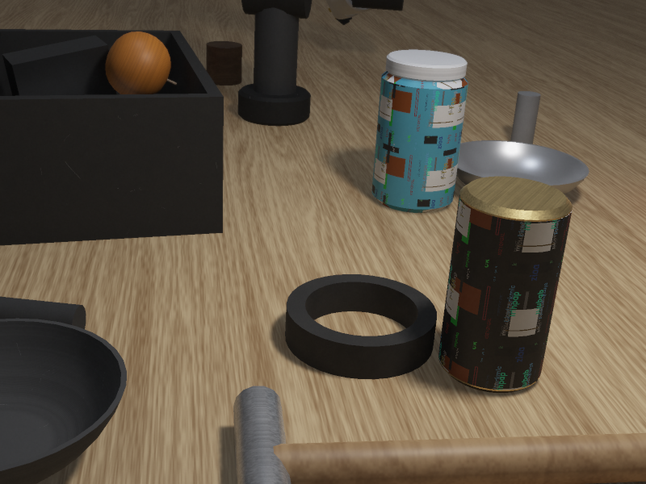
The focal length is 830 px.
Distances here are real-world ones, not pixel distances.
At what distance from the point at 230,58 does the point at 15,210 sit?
59.8 centimetres

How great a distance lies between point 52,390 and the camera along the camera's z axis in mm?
471

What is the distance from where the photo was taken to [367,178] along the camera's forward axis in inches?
34.19

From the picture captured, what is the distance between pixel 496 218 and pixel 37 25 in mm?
1334

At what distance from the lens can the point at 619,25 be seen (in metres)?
1.996

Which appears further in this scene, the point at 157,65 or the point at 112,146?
the point at 157,65

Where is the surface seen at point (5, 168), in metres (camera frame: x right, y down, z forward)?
(-0.248, -0.058, 0.645)

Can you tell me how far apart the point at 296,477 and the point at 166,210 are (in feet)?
1.129

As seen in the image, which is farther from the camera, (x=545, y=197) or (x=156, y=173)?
(x=156, y=173)

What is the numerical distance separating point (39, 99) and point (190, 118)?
0.378 feet

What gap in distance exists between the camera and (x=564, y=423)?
488 mm

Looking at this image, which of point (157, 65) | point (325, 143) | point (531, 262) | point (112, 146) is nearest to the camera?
point (531, 262)

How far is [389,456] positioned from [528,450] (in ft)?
0.238

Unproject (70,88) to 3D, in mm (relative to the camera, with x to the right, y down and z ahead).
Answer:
(-239, -146, 784)

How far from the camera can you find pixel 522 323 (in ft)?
1.606

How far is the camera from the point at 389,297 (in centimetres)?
58.7

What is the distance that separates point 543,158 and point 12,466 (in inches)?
26.41

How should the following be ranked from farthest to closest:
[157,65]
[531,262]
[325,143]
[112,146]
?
[325,143] → [157,65] → [112,146] → [531,262]

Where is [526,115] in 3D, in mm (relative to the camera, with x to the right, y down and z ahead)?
(242, -151, 986)

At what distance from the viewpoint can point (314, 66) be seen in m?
1.367

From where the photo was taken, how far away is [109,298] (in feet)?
1.958

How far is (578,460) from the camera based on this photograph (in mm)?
424

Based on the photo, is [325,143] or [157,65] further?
[325,143]
